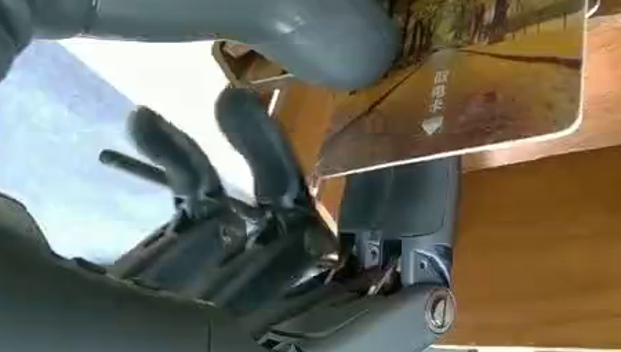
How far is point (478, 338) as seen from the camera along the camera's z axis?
16.9 centimetres

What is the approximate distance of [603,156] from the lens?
6.66 inches

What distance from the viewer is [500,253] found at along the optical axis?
7.04 inches

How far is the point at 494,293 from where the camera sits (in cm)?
17.3

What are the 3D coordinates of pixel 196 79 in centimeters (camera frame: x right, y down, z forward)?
(-6.2, -5.4, 34.4)

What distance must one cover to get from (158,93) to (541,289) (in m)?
0.271

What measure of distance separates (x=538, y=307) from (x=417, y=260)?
53 mm

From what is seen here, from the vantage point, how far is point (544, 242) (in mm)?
170

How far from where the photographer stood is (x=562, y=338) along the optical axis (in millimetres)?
152

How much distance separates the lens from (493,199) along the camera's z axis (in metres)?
0.190

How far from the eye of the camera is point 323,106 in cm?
16.2

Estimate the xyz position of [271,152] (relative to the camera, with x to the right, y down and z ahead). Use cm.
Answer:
(-1.0, -0.6, 15.8)

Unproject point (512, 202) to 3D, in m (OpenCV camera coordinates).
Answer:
(0.065, 0.008, 0.185)

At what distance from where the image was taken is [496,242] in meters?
0.182

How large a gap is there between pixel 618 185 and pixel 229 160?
320 mm
